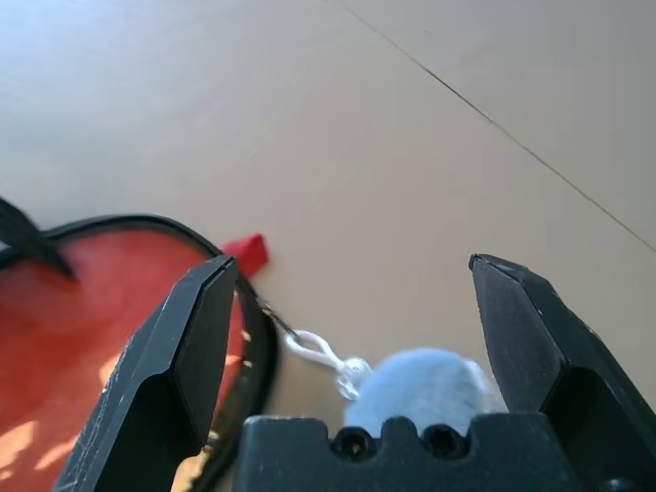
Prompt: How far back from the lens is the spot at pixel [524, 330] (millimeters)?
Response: 88 millimetres

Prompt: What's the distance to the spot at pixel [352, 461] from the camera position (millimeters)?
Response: 55 millimetres

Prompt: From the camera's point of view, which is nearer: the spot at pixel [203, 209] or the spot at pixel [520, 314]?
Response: The spot at pixel [520, 314]

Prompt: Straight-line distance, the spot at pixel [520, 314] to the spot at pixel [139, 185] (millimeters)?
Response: 275 millimetres

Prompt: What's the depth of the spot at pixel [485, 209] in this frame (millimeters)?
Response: 326 millimetres

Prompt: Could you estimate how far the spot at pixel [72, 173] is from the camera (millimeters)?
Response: 290 millimetres

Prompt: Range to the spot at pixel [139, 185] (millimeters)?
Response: 292 millimetres

